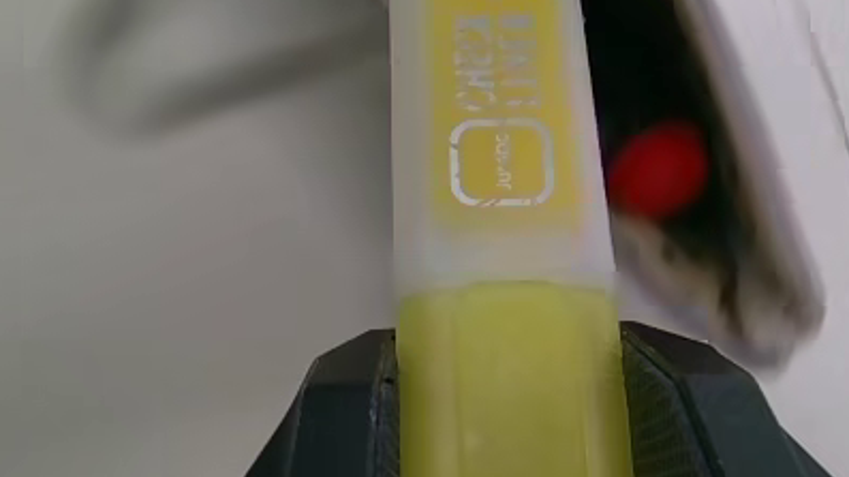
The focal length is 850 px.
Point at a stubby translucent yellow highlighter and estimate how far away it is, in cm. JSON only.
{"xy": [516, 475], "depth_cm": 8.4}
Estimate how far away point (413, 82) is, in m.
0.103
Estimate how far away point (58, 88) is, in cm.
14.2
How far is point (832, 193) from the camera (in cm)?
26.5
